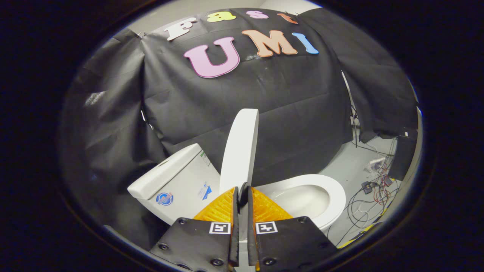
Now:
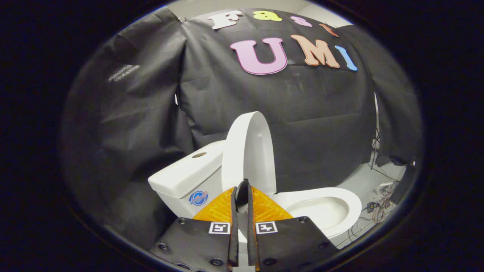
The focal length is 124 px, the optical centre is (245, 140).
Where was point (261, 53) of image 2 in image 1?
[214, 56]
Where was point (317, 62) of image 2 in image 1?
[271, 53]
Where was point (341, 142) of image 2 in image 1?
[313, 127]
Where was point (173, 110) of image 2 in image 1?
[142, 127]
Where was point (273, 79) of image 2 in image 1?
[229, 79]
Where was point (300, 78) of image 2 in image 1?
[256, 71]
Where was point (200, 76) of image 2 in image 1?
[161, 89]
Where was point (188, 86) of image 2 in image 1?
[151, 101]
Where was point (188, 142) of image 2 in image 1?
[160, 153]
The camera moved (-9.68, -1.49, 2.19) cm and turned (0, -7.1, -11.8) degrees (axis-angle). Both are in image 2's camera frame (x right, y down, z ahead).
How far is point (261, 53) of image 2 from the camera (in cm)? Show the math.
In image 1: (214, 56)
Lens distortion: too large to triangulate
Depth by eye ≈ 55.9 cm
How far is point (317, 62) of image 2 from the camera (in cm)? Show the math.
In image 1: (271, 53)
Lens distortion: too large to triangulate
Depth by eye ≈ 53.6 cm
